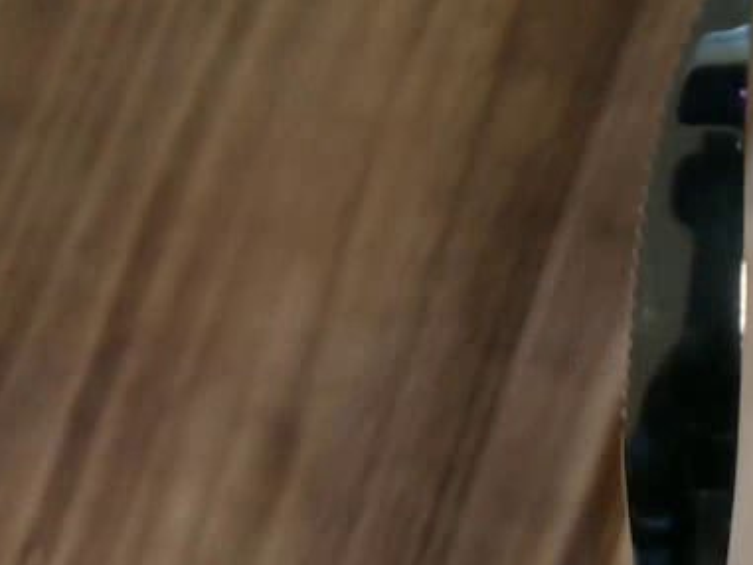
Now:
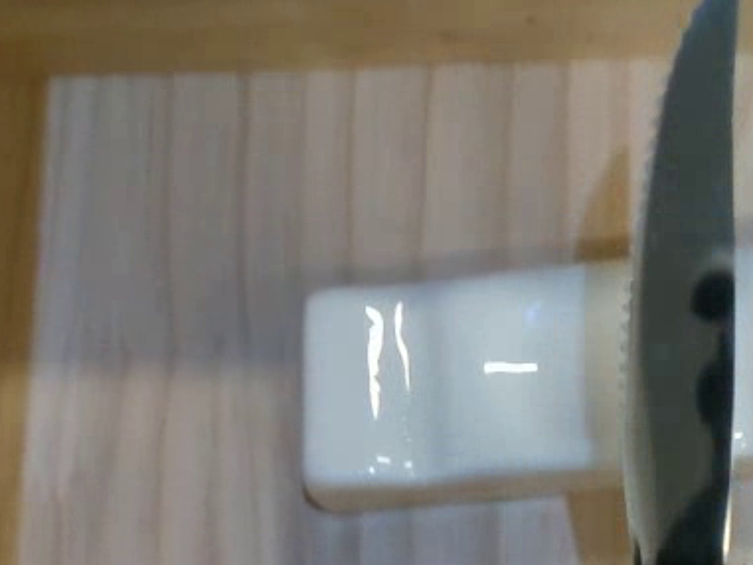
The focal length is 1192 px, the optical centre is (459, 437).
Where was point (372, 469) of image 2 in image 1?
out of view
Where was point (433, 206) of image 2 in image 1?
out of view
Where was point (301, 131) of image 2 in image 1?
out of view
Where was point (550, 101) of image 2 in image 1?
out of view
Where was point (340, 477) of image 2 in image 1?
out of view
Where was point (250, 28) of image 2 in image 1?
out of view
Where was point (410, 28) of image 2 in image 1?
out of view
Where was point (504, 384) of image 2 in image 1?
out of view
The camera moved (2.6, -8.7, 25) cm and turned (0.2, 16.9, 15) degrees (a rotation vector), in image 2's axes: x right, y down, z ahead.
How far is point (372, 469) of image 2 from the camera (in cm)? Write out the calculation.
Same point in image 1: out of view, so can't triangulate
Depth by eye ≈ 22.3 cm
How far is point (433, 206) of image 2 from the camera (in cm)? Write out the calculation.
Same point in image 1: out of view, so can't triangulate
Depth by eye ≈ 25.3 cm
